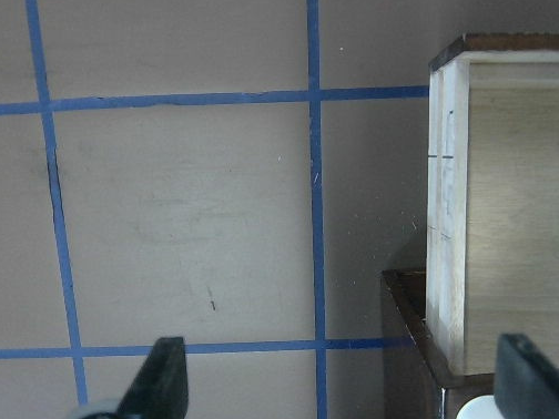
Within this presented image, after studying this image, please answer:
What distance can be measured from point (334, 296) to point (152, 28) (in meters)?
0.290

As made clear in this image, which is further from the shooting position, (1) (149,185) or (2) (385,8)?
(1) (149,185)

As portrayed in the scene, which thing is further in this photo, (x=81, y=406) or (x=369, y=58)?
(x=81, y=406)

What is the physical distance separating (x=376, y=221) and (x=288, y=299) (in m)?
0.111

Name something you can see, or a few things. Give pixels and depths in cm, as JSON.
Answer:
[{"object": "dark cabinet", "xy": [412, 333], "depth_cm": 35.3}]

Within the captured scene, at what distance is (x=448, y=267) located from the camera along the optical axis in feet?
1.088

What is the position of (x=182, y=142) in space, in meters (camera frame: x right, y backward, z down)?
(-0.087, -0.469, -0.060)

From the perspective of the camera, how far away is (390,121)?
0.456 metres

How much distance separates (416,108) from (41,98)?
13.02 inches

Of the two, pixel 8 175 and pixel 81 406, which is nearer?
pixel 8 175

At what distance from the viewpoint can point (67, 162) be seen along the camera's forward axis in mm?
478

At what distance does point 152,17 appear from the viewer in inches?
17.74

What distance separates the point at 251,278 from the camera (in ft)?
1.607

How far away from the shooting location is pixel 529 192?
0.342 meters

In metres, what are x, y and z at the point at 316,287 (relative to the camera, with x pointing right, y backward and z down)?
(0.035, -0.488, 0.074)

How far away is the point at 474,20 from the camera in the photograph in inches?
17.20

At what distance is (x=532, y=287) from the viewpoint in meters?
0.347
